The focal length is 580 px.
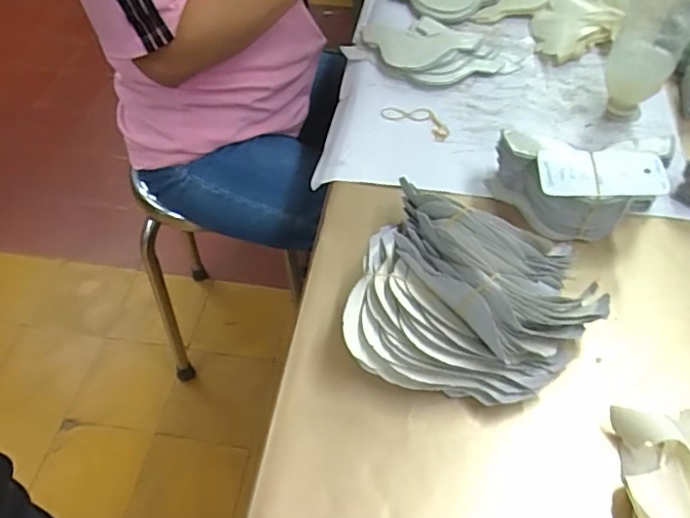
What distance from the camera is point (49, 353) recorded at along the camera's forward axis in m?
1.256

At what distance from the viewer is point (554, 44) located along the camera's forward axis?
683 mm

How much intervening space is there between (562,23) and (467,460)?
0.547 m

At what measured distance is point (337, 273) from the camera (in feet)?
1.692

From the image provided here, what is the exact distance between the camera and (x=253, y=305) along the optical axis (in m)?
1.307

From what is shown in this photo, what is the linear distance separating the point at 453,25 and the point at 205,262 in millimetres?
801

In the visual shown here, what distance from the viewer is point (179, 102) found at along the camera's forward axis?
2.416 ft

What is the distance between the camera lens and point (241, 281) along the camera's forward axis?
1324 millimetres

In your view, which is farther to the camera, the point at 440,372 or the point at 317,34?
the point at 317,34

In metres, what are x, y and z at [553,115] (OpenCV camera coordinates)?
(0.225, -0.155, 0.630)

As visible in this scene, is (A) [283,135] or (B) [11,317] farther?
(B) [11,317]

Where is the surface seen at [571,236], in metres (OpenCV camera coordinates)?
(0.204, -0.021, 0.524)

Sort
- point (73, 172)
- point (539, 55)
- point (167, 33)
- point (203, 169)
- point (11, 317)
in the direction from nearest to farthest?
point (167, 33)
point (539, 55)
point (203, 169)
point (11, 317)
point (73, 172)

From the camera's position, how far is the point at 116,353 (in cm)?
124.1

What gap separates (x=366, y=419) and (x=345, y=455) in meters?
0.031

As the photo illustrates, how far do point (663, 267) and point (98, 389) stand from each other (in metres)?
1.083

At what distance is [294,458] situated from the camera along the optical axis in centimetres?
41.5

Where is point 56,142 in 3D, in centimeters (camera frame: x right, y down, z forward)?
(-78.9, -31.8, 159.3)

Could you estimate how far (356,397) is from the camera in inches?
17.48

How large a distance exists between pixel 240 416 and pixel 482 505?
2.722ft

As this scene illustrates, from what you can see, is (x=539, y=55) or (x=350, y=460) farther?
(x=539, y=55)

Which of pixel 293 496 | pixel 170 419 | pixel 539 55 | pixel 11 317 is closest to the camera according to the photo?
pixel 293 496

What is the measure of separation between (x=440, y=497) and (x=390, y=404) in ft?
0.241
